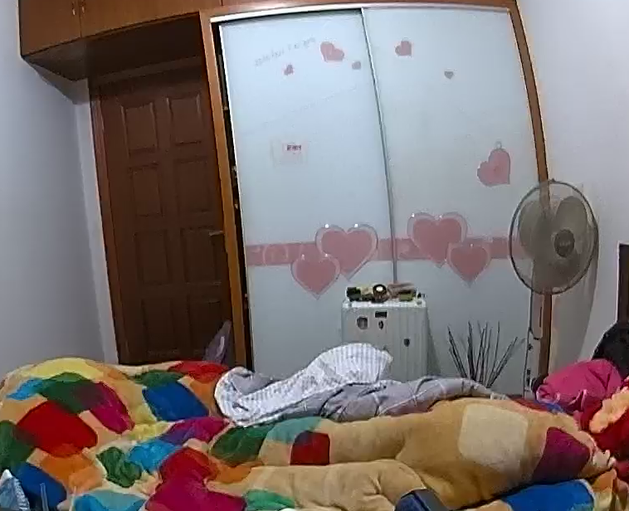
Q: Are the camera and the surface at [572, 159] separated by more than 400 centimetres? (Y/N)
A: N
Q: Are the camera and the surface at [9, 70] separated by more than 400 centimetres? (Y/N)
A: N
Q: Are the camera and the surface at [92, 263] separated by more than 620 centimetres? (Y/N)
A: N
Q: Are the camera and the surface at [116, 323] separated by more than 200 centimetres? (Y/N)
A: Y
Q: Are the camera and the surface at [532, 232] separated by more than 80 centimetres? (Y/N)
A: Y
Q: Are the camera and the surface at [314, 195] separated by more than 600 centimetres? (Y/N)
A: N
